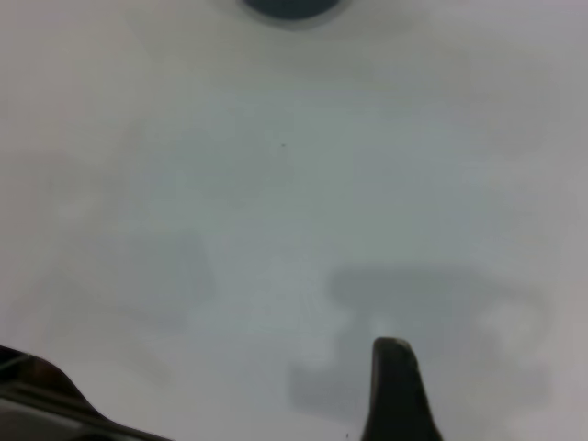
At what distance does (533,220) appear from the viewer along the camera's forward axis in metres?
0.36

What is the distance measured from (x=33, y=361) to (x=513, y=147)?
339 mm

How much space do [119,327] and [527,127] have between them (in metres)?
0.29

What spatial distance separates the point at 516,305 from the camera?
35.5 centimetres

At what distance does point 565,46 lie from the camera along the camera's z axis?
1.227 ft

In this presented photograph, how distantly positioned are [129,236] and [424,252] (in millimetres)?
193

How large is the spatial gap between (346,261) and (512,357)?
11.8cm

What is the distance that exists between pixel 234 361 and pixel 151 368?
2.10 inches

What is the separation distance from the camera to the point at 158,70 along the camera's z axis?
0.38 meters

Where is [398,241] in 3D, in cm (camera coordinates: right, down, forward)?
(7.1, 1.0, 36.2)

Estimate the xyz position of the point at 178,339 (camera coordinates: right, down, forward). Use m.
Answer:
(-0.071, 0.073, 0.359)

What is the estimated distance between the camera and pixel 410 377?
0.344 feet

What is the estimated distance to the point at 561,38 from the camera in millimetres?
375

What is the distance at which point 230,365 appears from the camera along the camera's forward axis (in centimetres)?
35.6

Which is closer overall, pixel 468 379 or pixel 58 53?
pixel 468 379

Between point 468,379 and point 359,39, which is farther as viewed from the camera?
point 359,39

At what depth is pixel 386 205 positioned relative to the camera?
365 millimetres

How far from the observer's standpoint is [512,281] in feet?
1.17

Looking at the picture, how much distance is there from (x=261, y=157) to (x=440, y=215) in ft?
0.40

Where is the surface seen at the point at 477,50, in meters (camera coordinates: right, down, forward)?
(0.125, -0.116, 0.375)
